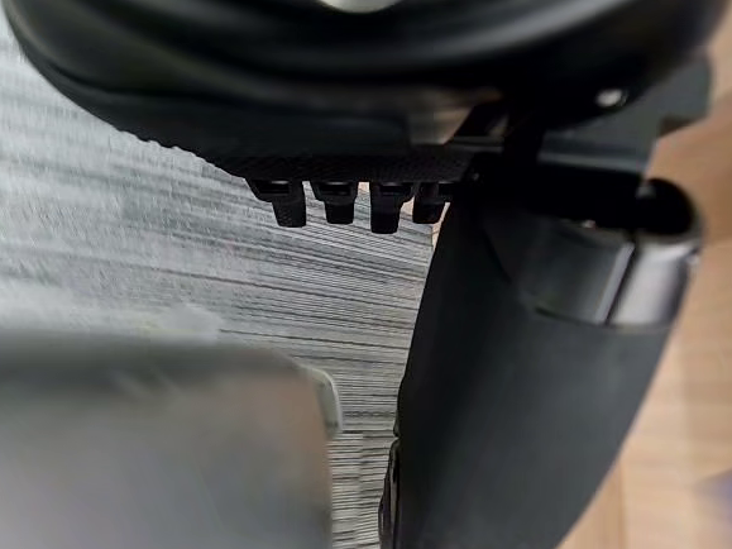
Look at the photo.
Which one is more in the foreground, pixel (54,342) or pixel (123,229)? Pixel (54,342).
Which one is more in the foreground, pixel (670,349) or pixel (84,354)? Pixel (84,354).
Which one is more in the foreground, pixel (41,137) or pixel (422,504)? Pixel (422,504).
